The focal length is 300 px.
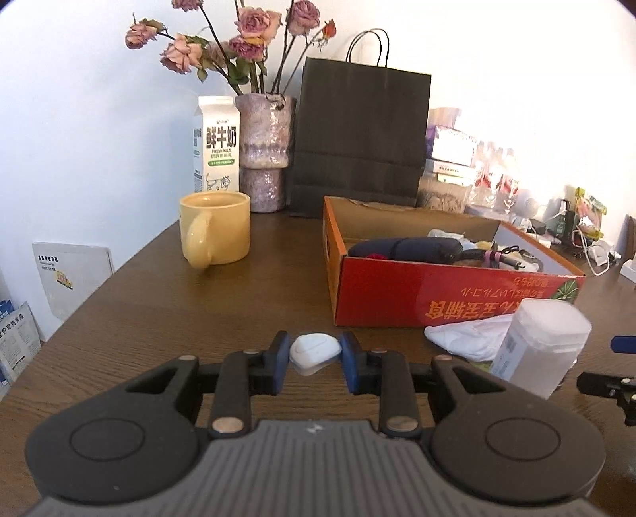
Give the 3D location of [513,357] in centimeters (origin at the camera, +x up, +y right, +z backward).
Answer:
(-6.1, 13.0, -15.8)

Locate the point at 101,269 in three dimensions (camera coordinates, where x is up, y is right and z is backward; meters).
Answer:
(-0.012, -0.683, -0.768)

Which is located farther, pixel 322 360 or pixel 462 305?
pixel 462 305

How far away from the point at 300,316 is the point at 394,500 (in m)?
0.253

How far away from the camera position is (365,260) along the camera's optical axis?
24.3cm

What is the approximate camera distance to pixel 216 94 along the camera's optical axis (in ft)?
1.928

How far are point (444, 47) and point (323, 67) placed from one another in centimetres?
34.3

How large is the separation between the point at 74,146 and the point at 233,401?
961 mm

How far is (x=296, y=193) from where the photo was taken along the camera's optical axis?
0.588 metres

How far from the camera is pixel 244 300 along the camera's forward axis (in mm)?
306

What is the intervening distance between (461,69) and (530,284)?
607 mm

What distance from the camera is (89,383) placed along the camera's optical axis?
0.168 metres

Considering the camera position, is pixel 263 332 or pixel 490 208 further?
pixel 490 208

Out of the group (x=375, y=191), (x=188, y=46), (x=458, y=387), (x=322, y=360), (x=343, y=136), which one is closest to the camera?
(x=458, y=387)

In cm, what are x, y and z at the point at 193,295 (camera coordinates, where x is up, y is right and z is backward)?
(-3.3, -13.2, -30.1)

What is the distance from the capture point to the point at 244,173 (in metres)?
0.579

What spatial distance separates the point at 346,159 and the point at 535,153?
59.2 cm

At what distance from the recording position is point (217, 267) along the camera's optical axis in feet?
1.200

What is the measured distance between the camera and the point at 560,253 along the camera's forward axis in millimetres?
594

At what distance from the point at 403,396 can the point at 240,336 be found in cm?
20.4

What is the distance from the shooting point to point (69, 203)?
68.0cm

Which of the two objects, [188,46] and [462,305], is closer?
[462,305]

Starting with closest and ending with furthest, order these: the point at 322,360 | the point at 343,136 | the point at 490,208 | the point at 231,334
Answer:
the point at 322,360, the point at 231,334, the point at 343,136, the point at 490,208
